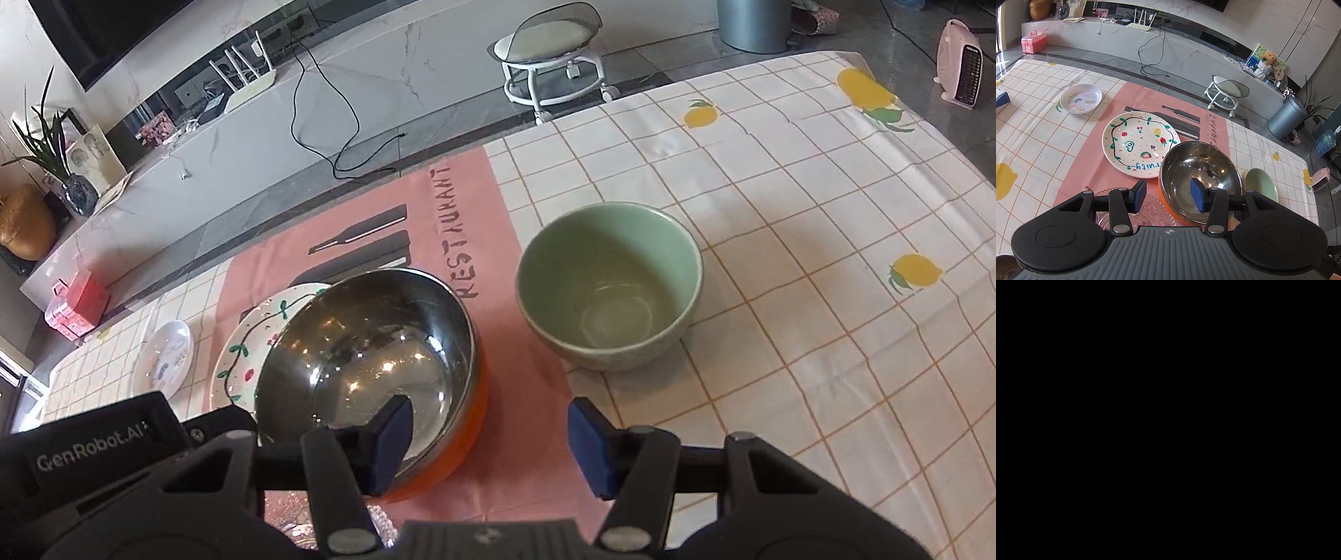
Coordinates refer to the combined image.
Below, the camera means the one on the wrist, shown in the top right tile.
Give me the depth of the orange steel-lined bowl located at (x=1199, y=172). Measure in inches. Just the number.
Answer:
9.4
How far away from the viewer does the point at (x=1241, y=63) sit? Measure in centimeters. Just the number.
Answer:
129.0
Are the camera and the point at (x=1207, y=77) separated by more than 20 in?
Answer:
Yes
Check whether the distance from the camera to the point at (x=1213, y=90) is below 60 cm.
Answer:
No
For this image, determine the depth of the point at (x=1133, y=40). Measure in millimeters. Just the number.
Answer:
1120
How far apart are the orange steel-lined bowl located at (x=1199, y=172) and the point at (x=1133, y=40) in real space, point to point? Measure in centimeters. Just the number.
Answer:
130.6
